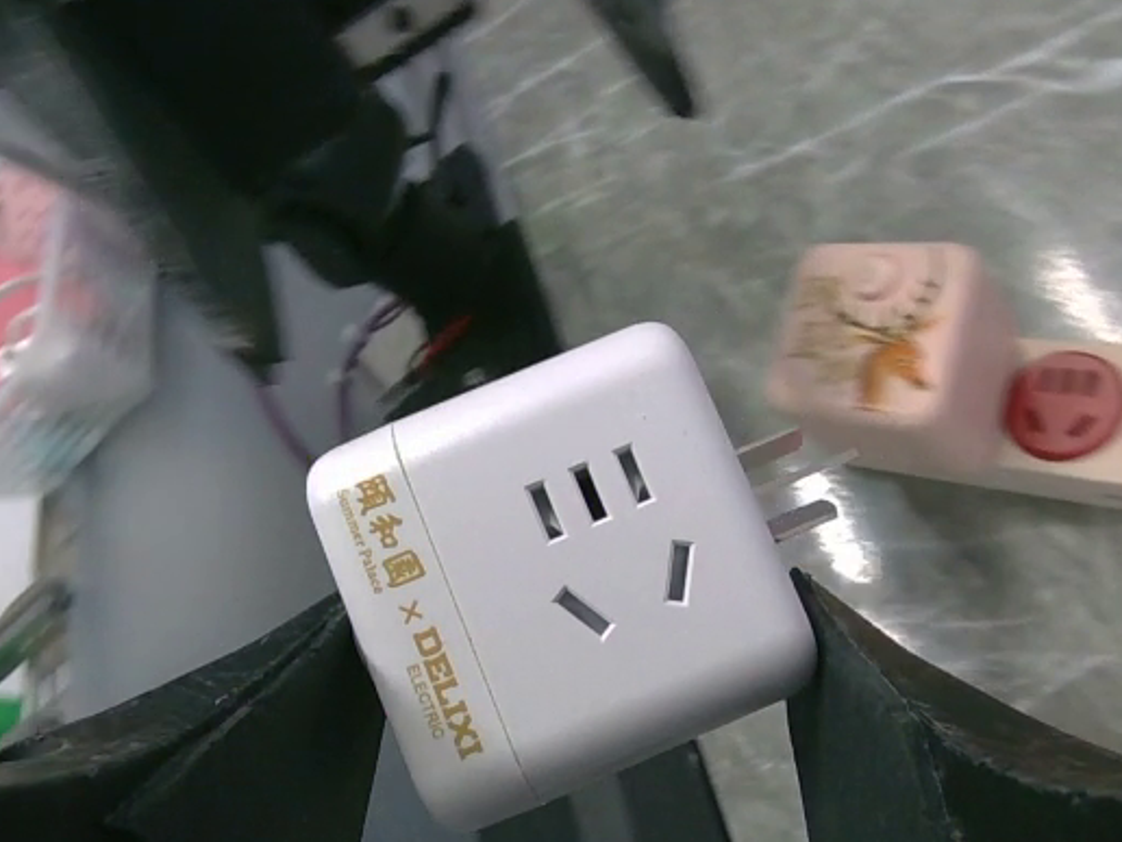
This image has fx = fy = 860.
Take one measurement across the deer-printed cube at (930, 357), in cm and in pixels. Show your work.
Real span: about 7.6 cm
Opposite edges: (782, 330), (1012, 373)
Span in pixels = sqrt((1012 - 782)^2 + (373 - 330)^2) = 234 px
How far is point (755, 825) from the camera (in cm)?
31.8
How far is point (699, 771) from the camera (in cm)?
33.6
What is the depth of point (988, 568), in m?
0.297
